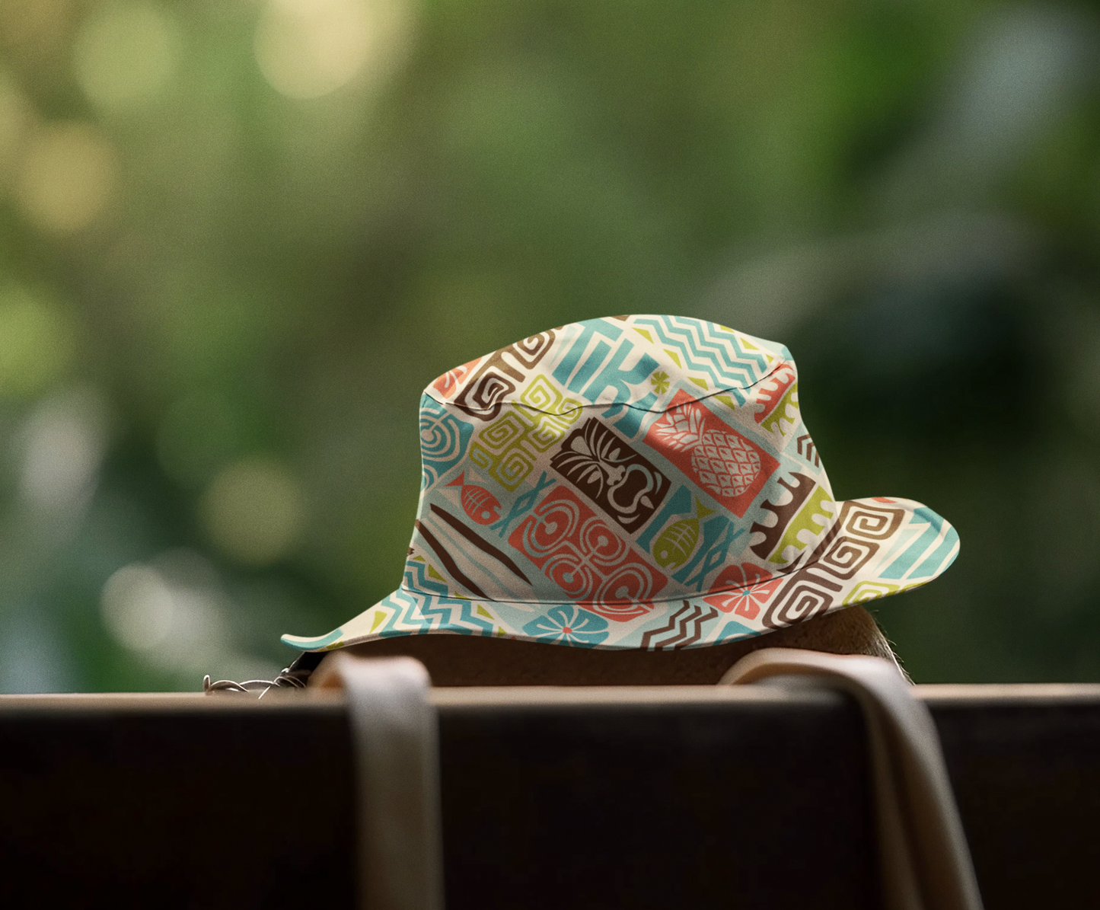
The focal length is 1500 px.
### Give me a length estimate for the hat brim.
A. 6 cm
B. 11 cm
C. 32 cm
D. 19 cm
C.

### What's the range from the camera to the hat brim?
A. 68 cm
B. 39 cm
A.

